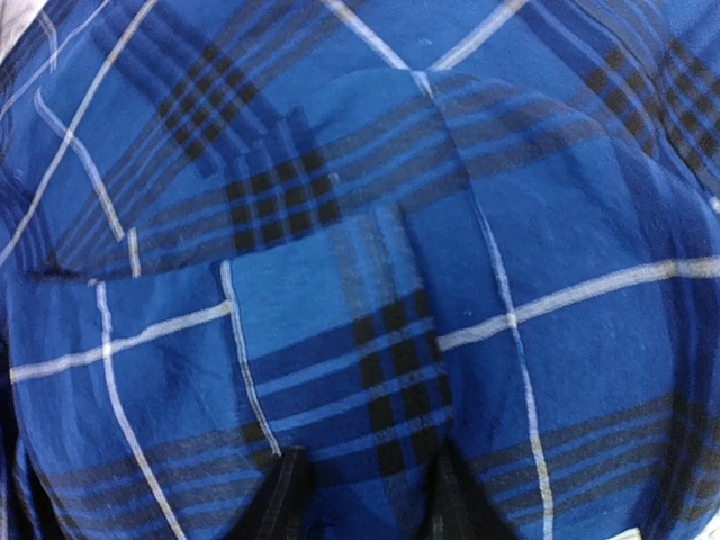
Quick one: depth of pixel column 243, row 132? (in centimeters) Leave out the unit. 13.1
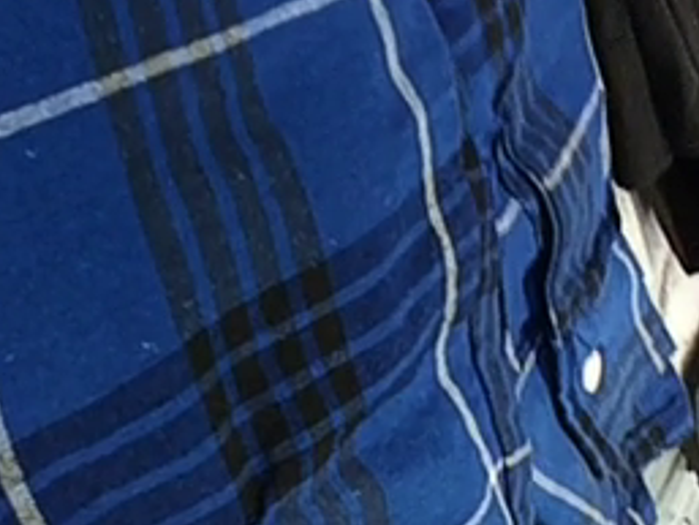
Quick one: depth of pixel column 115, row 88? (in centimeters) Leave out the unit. 13.3
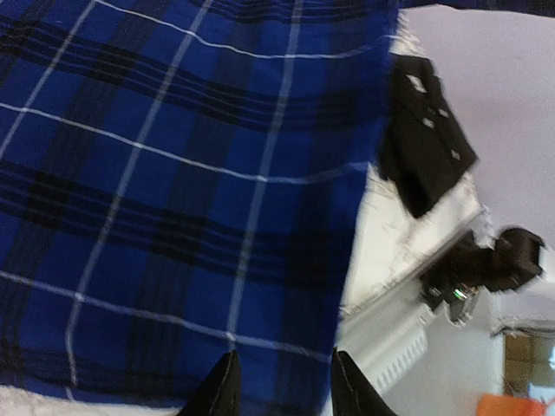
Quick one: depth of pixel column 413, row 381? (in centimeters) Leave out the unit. 34.5
